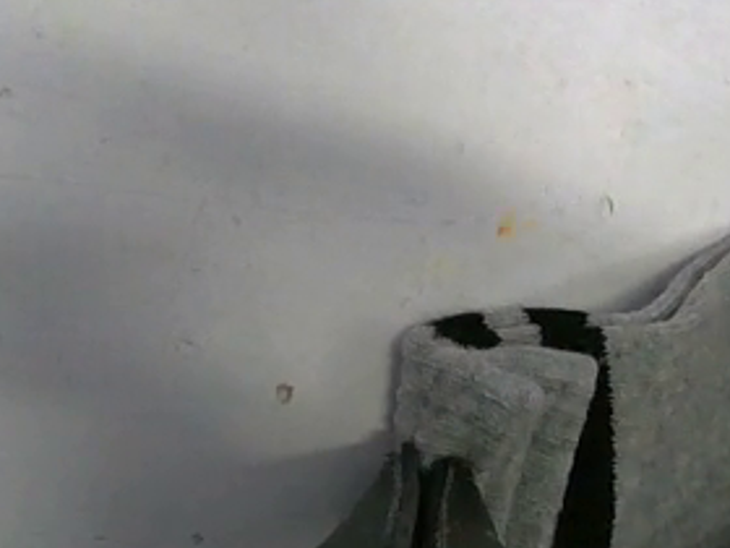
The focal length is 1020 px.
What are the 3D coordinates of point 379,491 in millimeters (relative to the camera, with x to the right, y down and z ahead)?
(2, 27, 125)

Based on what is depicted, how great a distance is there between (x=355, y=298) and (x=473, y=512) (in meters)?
0.042

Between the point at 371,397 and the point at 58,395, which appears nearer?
the point at 58,395

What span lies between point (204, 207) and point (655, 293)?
8.6 cm

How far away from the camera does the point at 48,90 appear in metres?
0.122

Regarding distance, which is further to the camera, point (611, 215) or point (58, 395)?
point (611, 215)

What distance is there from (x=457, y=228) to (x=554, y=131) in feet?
0.076

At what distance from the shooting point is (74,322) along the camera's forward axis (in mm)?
127

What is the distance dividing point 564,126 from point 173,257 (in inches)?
2.61

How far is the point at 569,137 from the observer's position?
0.163 m

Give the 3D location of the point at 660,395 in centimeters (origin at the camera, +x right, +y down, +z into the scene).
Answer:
(5.2, 2.1, 17.4)

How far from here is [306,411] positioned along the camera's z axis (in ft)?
0.479

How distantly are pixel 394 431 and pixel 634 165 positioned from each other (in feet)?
0.201

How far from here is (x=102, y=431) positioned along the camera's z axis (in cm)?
13.1

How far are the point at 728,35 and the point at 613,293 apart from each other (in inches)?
1.97

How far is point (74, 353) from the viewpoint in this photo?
0.128 meters

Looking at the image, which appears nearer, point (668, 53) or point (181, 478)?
point (181, 478)

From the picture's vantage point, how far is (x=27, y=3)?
0.119m

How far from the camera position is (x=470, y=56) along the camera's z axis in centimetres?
15.0

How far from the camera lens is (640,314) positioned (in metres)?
0.171

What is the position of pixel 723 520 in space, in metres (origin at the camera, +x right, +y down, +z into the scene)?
(0.069, 0.047, 0.187)
